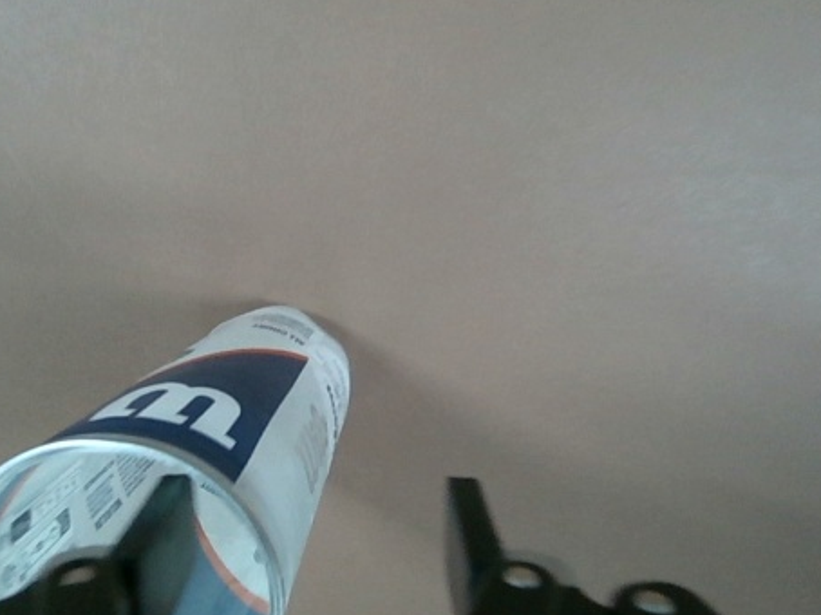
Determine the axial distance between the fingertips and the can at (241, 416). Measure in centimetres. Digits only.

1.3

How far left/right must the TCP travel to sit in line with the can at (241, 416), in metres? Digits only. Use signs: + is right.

-0.020

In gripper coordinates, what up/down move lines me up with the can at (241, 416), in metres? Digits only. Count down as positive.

-0.025

